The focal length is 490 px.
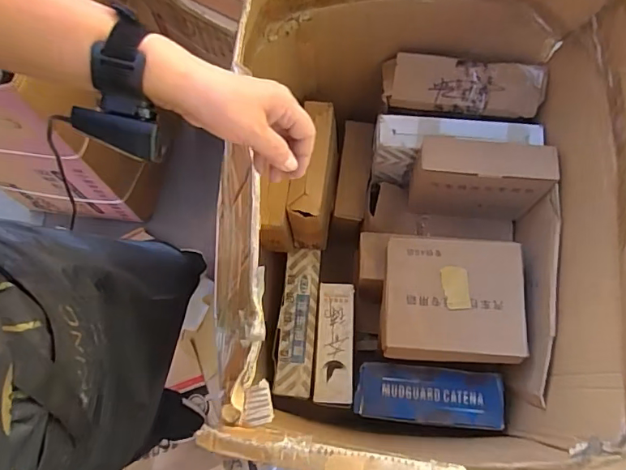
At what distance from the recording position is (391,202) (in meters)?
1.10

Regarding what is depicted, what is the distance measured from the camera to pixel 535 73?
0.97 meters

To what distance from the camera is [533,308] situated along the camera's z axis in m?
0.95

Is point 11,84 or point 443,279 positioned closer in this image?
point 11,84

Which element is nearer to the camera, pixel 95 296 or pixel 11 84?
pixel 95 296

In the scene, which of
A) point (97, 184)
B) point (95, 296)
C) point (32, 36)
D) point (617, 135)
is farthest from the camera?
point (97, 184)

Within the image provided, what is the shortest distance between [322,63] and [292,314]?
1.794 ft

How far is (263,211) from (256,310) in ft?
1.60

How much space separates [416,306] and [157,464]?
0.71 m

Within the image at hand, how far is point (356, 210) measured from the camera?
115.6 cm

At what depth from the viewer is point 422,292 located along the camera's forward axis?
92.9cm

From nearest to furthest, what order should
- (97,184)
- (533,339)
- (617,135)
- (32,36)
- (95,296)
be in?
(32,36) < (95,296) < (617,135) < (533,339) < (97,184)

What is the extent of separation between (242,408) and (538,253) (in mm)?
717

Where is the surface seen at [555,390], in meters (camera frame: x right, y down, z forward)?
(0.428, 0.275, 0.857)

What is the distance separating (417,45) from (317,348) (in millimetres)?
660

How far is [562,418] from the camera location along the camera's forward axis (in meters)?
0.82

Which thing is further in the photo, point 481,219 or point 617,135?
point 481,219

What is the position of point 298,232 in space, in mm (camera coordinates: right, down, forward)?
(-31, -4, 1065)

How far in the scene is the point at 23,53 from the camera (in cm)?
33.4

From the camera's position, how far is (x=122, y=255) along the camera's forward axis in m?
0.66

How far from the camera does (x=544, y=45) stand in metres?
0.94

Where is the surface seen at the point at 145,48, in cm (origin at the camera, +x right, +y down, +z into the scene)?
(-11.8, -13.2, 34.3)

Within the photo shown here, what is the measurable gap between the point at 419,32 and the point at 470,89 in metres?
0.15
